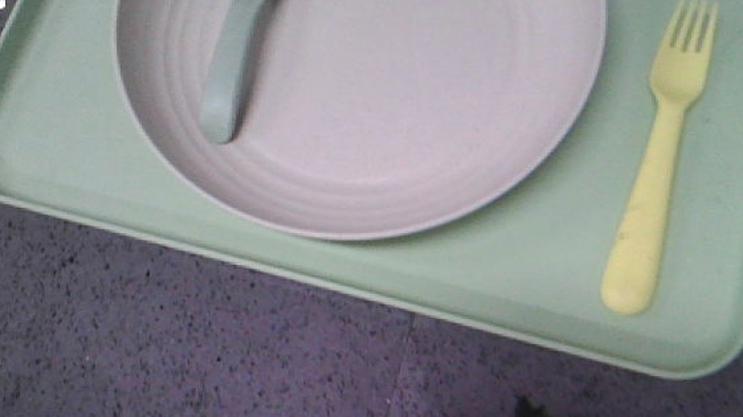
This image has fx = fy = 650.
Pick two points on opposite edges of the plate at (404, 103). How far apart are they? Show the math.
Physical span ≈ 19.6 cm
Edge pixels: (133, 112), (578, 112)
Span in the image = 578 - 133 = 445 px
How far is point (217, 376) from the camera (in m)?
0.293
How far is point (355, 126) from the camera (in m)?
0.319
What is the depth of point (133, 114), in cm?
28.7
